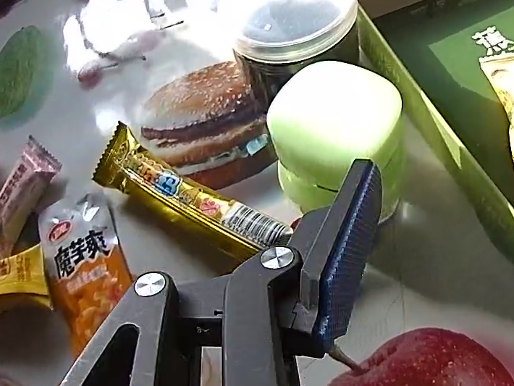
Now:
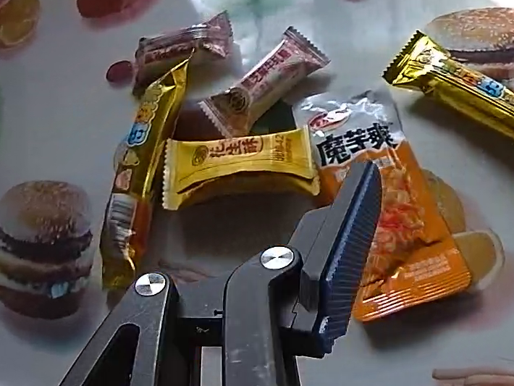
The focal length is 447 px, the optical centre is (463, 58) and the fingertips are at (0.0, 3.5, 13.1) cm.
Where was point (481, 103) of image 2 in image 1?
[160, 202]
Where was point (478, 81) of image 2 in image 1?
[157, 178]
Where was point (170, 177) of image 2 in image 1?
out of view
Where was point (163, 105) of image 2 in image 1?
out of view
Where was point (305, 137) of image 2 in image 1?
[42, 252]
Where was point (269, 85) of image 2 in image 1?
[14, 203]
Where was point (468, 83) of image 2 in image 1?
[146, 182]
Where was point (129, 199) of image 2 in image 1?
out of view
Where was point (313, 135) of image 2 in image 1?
[50, 248]
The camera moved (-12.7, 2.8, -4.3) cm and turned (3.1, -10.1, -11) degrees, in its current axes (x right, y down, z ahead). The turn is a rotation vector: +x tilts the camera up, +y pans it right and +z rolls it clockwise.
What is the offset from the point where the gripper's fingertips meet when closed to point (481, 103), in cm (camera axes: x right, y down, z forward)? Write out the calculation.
Same point in image 1: (160, 202)
Lens distortion: too large to triangulate
Depth ≈ 22.1 cm
Right of the camera = (x − centre x) × depth ÷ focal length = (481 − 463) × 22.1 ÷ 447 = 0.9 cm
Down from the camera = (y − centre y) × depth ÷ focal length = (103 − 58) × 22.1 ÷ 447 = 2.2 cm
Offset = (right, down, depth) − fingertips = (0.9, 2.2, 22.1) − (0.0, 3.5, 13.1) = (0.9, -1.3, 9.0) cm
Between the fingers? no
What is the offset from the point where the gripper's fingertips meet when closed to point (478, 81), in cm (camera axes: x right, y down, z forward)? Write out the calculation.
Same point in image 1: (157, 178)
Lens distortion: too large to triangulate
Depth ≈ 22.9 cm
Right of the camera = (x − centre x) × depth ÷ focal length = (478 − 463) × 22.9 ÷ 447 = 0.8 cm
Down from the camera = (y − centre y) × depth ÷ focal length = (81 − 58) × 22.9 ÷ 447 = 1.2 cm
Offset = (right, down, depth) − fingertips = (0.8, 1.2, 22.9) − (0.0, 3.5, 13.1) = (0.8, -2.3, 9.8) cm
Between the fingers? no
